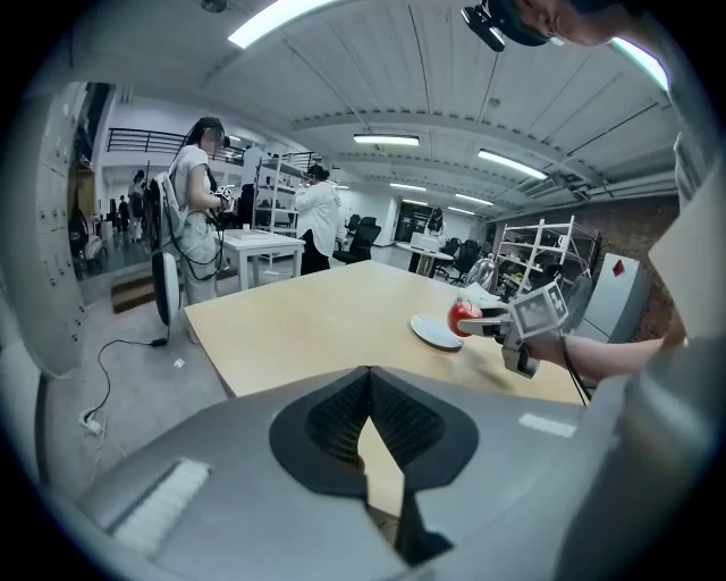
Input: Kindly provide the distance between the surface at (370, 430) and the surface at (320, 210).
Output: 1686 millimetres.
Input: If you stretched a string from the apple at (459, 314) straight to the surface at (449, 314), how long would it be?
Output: 25 millimetres.
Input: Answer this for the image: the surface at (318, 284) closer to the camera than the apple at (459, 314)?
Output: No.
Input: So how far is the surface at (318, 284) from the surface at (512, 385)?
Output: 625 millimetres.
